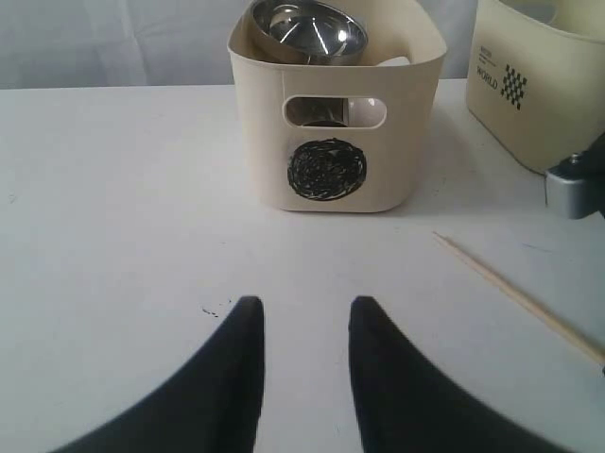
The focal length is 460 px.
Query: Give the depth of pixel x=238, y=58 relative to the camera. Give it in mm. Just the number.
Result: 346
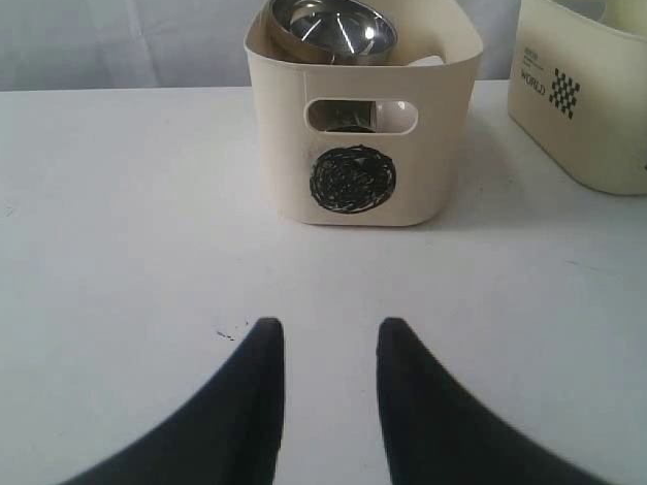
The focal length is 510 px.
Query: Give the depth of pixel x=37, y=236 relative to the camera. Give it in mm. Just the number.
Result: 421
